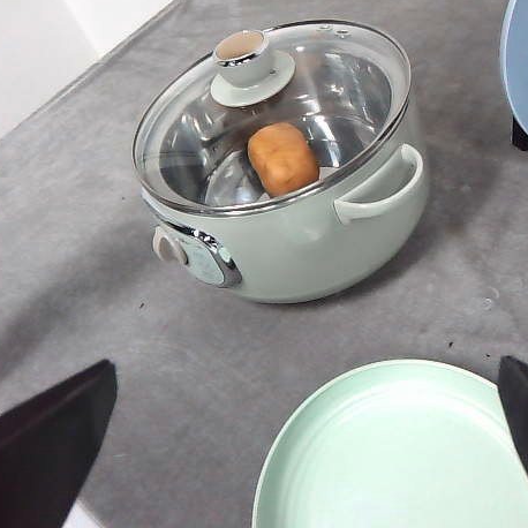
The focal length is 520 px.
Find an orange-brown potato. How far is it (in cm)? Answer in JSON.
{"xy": [280, 153], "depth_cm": 45.7}
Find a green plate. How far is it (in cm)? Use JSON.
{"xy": [401, 444], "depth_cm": 36.5}
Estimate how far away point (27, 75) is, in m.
1.497
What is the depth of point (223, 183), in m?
0.499
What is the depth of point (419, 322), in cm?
42.9
